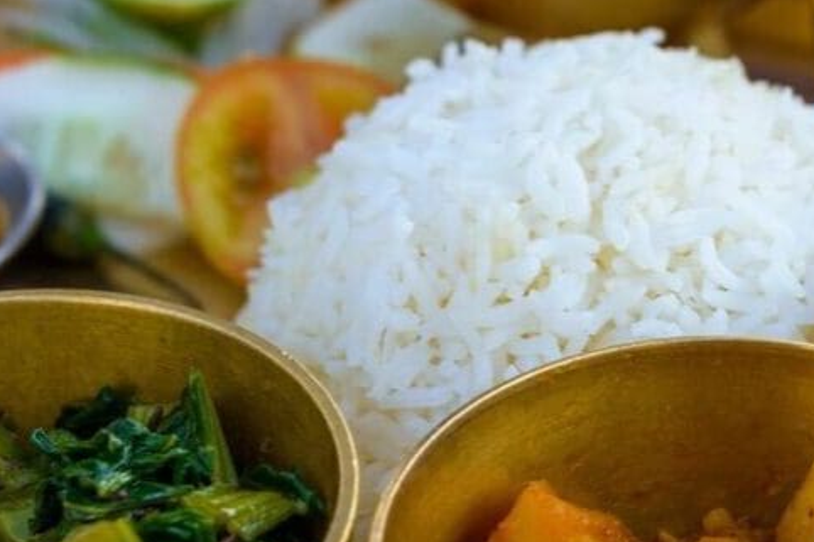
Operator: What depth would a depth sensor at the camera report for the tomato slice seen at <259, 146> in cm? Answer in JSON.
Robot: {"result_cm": 50.5}
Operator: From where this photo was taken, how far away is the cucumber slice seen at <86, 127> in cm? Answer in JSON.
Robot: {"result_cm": 51.7}
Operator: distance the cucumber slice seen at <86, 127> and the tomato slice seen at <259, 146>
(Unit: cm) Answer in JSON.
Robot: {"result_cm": 3.7}
